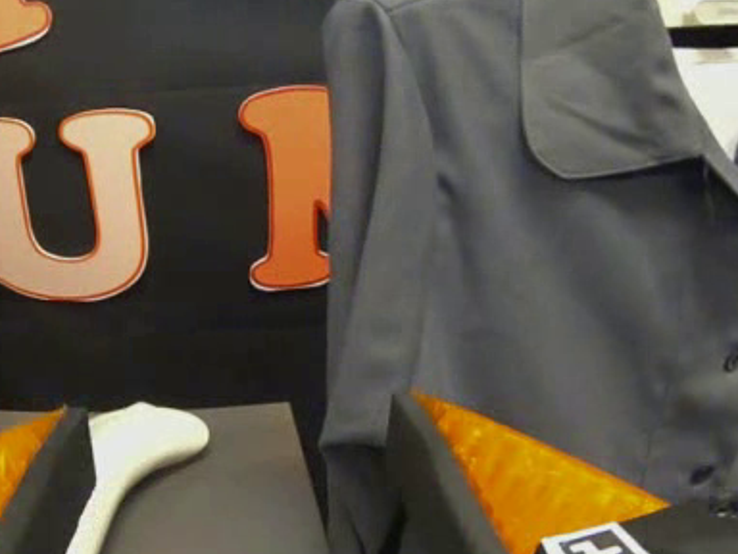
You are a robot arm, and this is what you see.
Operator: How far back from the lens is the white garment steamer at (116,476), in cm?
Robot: 45.7
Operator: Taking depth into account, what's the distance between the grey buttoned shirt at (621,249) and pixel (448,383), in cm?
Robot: 11.2
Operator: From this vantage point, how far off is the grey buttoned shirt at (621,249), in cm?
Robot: 29.2
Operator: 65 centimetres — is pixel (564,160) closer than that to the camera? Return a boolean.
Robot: true
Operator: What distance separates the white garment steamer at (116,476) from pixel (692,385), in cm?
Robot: 42.2
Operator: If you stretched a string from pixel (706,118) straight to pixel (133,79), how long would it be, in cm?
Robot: 74.3
